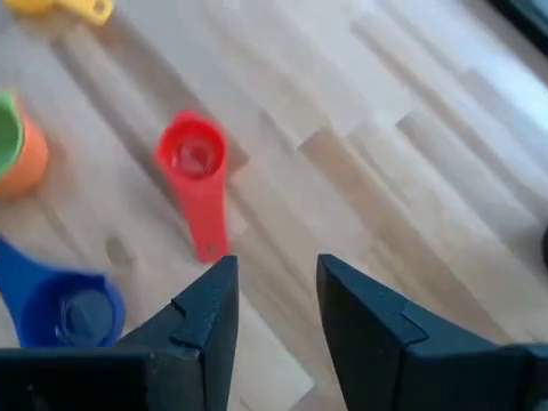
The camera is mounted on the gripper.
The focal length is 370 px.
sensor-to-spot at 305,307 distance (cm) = 34
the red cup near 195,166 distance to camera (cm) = 35
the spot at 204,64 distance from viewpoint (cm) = 38
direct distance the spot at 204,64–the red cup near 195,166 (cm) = 11
